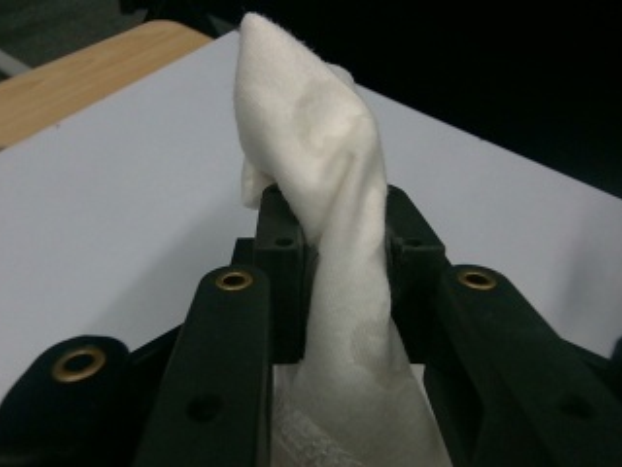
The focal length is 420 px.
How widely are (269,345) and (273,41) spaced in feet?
0.243

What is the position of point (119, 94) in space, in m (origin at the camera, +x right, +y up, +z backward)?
(-0.147, 0.107, -0.320)

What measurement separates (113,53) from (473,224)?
0.351 metres

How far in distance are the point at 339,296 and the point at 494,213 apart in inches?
9.66

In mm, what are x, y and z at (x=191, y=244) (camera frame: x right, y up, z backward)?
(-69, -6, -243)

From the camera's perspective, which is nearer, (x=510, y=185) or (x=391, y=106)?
(x=510, y=185)

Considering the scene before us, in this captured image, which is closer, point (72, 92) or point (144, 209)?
point (144, 209)

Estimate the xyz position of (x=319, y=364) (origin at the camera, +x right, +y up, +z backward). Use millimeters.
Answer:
(2, -26, -84)

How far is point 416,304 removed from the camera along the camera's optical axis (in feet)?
0.287

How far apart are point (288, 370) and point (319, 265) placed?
0.024 metres

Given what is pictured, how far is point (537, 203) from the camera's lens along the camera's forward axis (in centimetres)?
30.8

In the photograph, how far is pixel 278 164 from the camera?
3.77 inches

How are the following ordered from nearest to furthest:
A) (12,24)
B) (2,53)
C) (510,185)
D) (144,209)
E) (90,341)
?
(90,341) < (144,209) < (510,185) < (2,53) < (12,24)

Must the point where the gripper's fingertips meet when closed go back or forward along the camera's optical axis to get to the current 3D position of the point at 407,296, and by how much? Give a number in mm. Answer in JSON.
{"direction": "back", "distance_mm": 21}

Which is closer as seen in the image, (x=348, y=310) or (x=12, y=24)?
(x=348, y=310)

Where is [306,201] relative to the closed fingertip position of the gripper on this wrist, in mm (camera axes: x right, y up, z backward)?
(-3, 3, 14)

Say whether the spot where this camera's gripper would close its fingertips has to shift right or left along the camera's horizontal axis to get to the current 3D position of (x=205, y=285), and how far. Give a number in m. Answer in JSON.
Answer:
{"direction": "left", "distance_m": 0.021}

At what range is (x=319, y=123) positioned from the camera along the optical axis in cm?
9.9

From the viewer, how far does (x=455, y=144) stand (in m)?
0.339

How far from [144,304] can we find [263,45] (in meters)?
0.157

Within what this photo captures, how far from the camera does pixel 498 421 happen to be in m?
0.056

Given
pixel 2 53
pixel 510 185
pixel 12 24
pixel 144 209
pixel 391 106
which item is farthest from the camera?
pixel 12 24

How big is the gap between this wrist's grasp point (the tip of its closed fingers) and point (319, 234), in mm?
14

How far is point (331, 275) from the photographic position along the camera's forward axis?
0.285 feet

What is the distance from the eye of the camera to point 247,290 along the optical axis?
72 mm

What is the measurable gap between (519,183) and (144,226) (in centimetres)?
26.6

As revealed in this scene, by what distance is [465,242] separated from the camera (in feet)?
0.901
